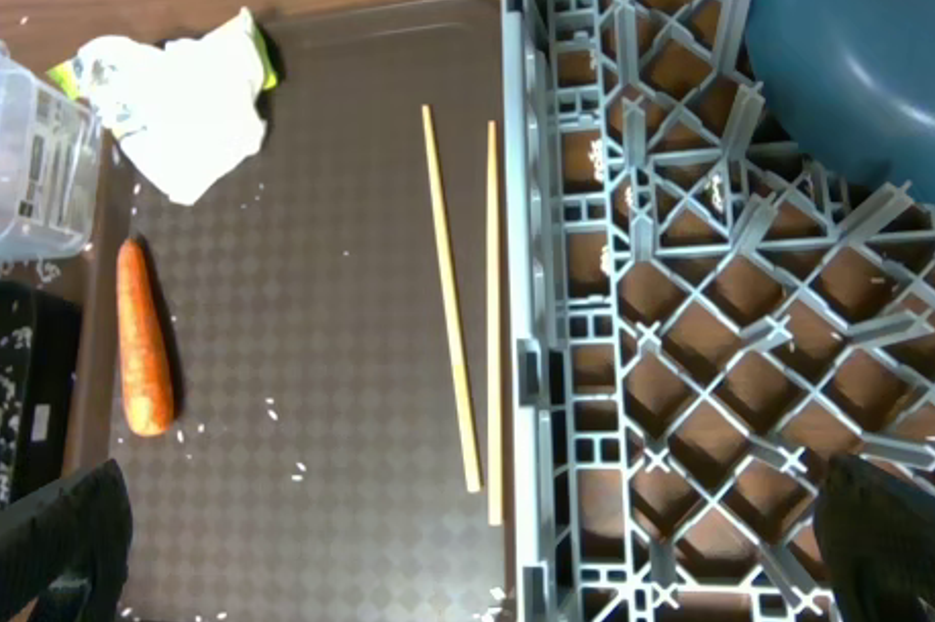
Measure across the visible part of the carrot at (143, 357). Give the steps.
True size ≈ 13.5 cm
Endpoints: (133, 239), (151, 436)
Size in pixels = √((151 − 133)² + (436 − 239)²) = 198 px
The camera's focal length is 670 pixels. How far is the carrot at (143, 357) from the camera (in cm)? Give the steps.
Distance = focal length × true size ÷ size in pixels = 670 × 13.5 ÷ 198 = 45.7 cm
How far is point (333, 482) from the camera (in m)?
0.399
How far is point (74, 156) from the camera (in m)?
0.463
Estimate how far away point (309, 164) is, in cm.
44.3
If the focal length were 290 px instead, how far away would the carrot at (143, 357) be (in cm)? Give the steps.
Distance = focal length × true size ÷ size in pixels = 290 × 13.5 ÷ 198 = 19.8 cm
